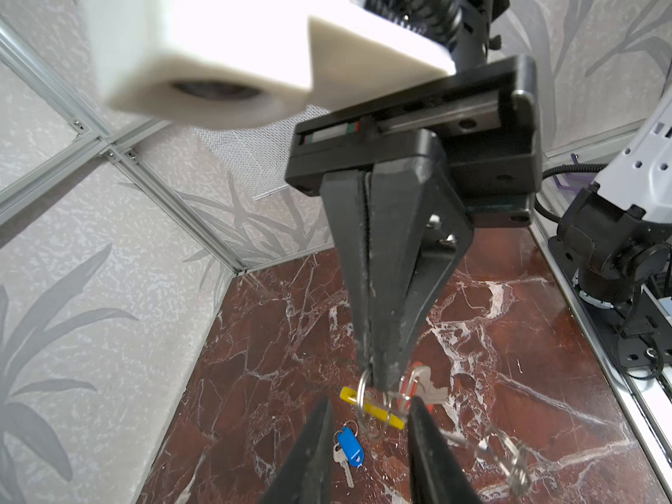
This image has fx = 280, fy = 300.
Would you say the blue-tagged key is less than 80 cm from the gripper's fingertips? (Y/N) Y
